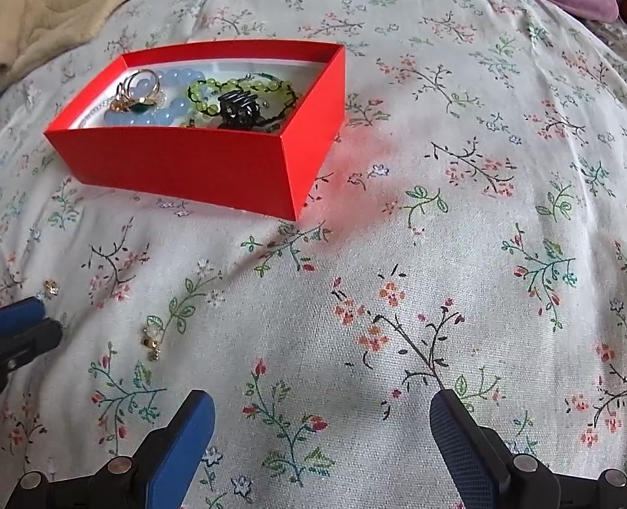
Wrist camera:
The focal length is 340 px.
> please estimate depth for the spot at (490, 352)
About 129mm
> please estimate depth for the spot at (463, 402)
About 120mm
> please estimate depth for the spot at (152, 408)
About 133mm
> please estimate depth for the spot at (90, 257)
About 178mm
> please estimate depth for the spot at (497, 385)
About 122mm
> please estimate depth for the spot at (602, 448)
About 95mm
